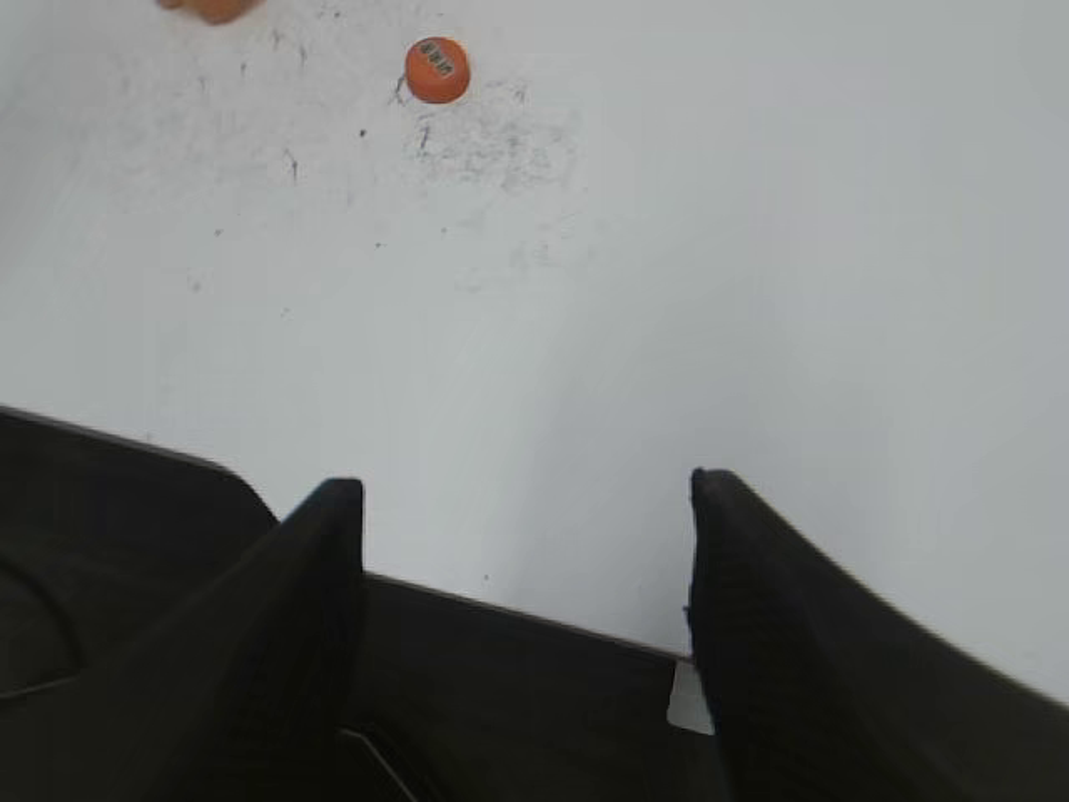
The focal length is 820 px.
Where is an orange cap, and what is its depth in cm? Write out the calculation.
Location: (436, 62)
Edge pixels: (438, 37), (438, 102)
Apparent size = 102 - 37 = 65 px
Physical size ~ 3.1 cm
Depth = focal length * physical size / apparent size = 820 * 3.1 / 65 = 39.1 cm
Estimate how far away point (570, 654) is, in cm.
101.2
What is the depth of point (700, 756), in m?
0.98
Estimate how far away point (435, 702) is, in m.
0.99
